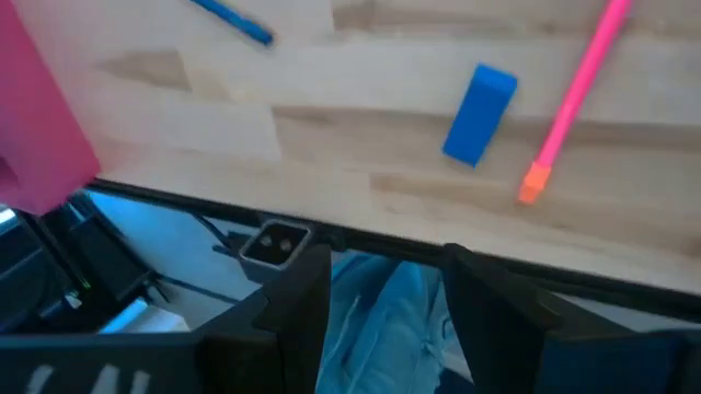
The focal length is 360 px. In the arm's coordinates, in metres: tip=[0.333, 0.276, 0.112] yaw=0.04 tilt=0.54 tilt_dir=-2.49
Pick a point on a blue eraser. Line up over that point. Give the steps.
Blue eraser: pixel (493, 85)
Where the gripper would land: (470, 118)
Offset right in the image ≈ 0.007 m
Offset up in the image ≈ 0.019 m
Image right, in the arm's axes = (cos(yaw), sin(yaw)) = (cos(0.04), sin(0.04)) = (0.999, 0.040)
Image up, in the arm's axes = (-sin(yaw), cos(yaw)) = (-0.040, 0.999)
Move = offset right · image right + offset up · image up = 0.007 · (0.999, 0.040) + 0.019 · (-0.040, 0.999) = (0.006, 0.019) m
Target = tip + move = (0.333, 0.276) + (0.006, 0.019) = (0.339, 0.295) m
Distance to move = √(0.006² + 0.019²) = 0.01992 m
Lined up before moving (within 0.02 m)? 0.01992 < 0.02, so yes
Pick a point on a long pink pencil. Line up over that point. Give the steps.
Long pink pencil: pixel (539, 175)
Where the gripper would land: (470, 118)
Offset right in the image ≈ 0.040 m
Offset up in the image ≈ -0.023 m
Image right, in the arm's axes = (cos(yaw), sin(yaw)) = (cos(0.04), sin(0.04)) = (0.999, 0.040)
Image up, in the arm's axes = (-sin(yaw), cos(yaw)) = (-0.040, 0.999)
Move = offset right · image right + offset up · image up = 0.040 · (0.999, 0.040) + (-0.023) · (-0.040, 0.999) = (0.041, -0.021) m
Target = tip + move = (0.333, 0.276) + (0.041, -0.021) = (0.374, 0.255) m
Distance to move = √(0.041² + (-0.021)²) = 0.046 m
Lined up before moving (within 0.02 m)? 0.046 ≥ 0.02, so no
